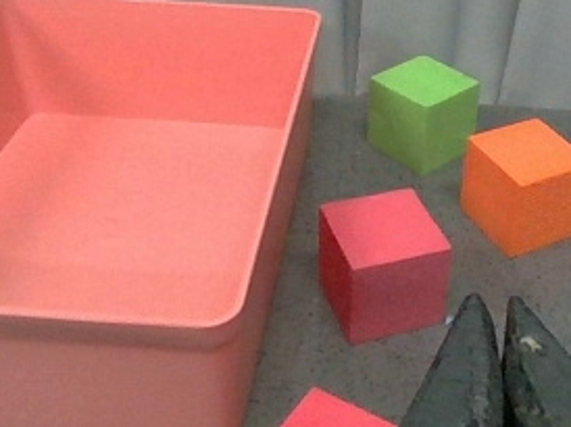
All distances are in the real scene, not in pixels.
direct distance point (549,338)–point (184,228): 500 mm.
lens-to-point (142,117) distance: 693 mm.
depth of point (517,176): 515 mm.
